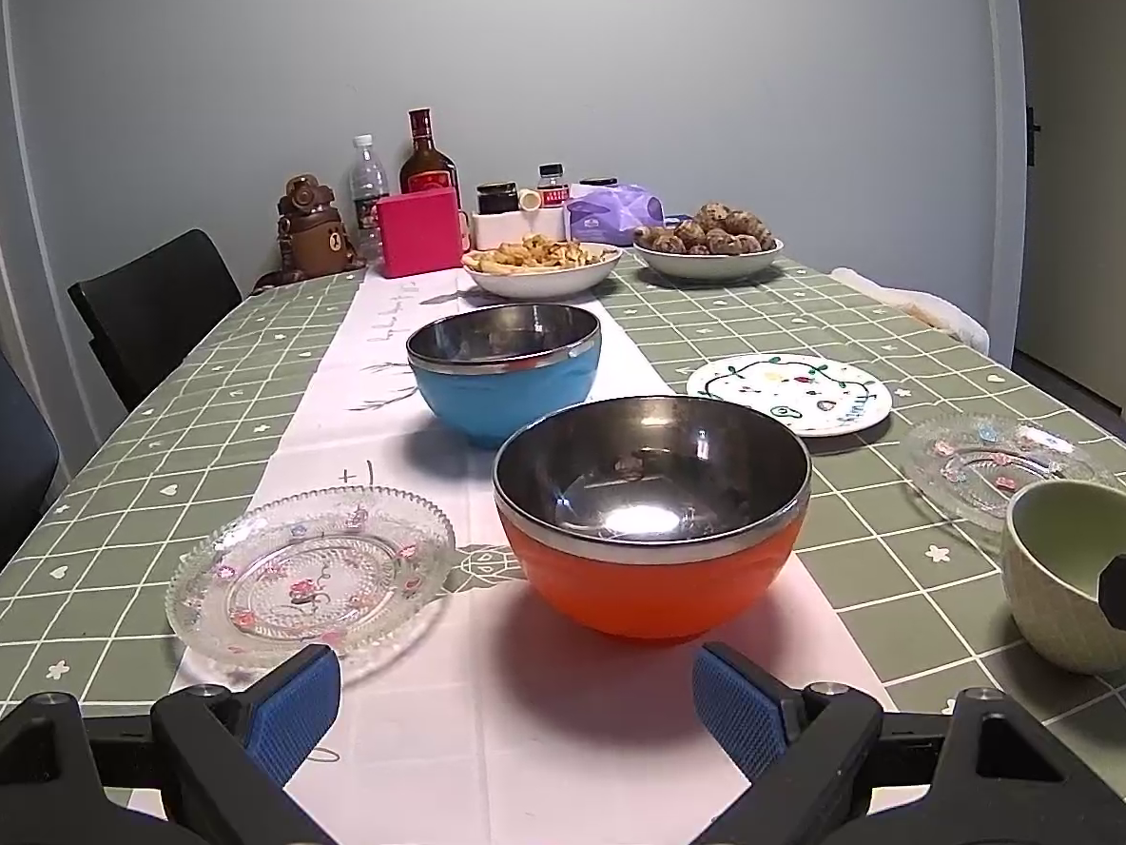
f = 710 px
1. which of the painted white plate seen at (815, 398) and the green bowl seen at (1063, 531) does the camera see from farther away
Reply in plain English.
Comparing the painted white plate seen at (815, 398) with the green bowl seen at (1063, 531), the object at greater depth is the painted white plate.
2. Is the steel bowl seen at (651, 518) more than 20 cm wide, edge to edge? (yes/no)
no
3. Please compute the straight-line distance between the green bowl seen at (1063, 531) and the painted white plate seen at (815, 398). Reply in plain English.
Taking depth into account, the green bowl seen at (1063, 531) and the painted white plate seen at (815, 398) are 23.8 cm apart.
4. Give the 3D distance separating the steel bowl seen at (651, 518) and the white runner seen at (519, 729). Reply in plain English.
The Euclidean distance from the steel bowl seen at (651, 518) to the white runner seen at (519, 729) measures 11.6 cm.
